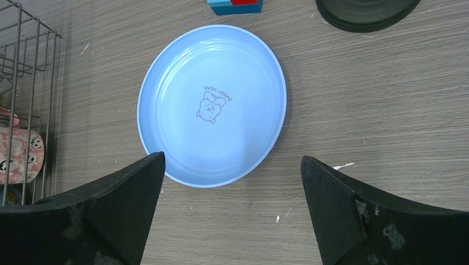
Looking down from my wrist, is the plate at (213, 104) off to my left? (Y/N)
Y
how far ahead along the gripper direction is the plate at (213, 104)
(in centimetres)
Roughly 14.3 centimetres
